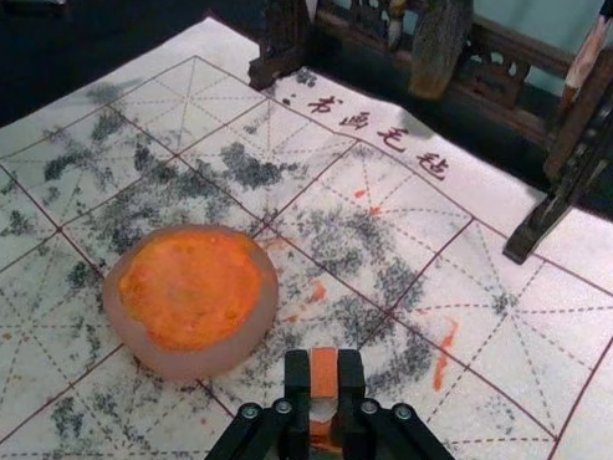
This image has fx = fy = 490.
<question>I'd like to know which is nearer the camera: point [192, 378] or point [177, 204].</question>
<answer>point [192, 378]</answer>
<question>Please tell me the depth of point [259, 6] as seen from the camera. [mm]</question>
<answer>505</answer>
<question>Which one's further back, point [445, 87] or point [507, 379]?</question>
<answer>point [445, 87]</answer>
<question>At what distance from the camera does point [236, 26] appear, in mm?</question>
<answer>483</answer>
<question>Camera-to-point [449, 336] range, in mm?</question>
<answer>271</answer>
